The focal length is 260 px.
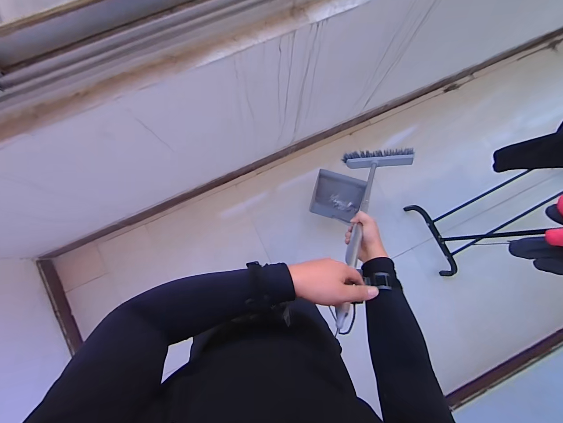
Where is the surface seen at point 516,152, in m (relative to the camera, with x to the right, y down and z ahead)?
(1.016, -0.253, 1.136)

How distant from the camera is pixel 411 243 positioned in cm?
162.7

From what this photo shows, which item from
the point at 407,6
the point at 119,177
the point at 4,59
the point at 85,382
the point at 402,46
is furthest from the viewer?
the point at 119,177

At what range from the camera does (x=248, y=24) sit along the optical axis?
660mm

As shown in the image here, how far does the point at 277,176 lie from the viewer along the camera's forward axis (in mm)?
1662

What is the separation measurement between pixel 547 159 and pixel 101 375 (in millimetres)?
1480

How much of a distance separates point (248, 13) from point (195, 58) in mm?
170

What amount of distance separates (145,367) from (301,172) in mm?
1466

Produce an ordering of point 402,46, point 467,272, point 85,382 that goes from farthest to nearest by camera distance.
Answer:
1. point 467,272
2. point 402,46
3. point 85,382

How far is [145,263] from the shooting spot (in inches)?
60.50

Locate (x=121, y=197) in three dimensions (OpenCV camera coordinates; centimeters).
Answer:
(-83.0, -7.2, 136.6)

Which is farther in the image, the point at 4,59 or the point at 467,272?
the point at 467,272

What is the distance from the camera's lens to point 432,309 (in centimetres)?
179.2

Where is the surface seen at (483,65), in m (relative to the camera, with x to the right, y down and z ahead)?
(1.318, -0.952, 1.716)

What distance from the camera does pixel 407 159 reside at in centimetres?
93.8

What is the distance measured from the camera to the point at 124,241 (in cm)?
147.7

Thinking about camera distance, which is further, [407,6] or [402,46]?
[402,46]

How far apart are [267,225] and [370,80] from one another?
1.01 meters

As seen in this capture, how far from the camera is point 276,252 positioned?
1.75m

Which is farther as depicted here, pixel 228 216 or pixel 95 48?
pixel 228 216

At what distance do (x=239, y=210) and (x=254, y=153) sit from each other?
427mm

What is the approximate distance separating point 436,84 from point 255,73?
1.39 metres

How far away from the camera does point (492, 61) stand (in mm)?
1727
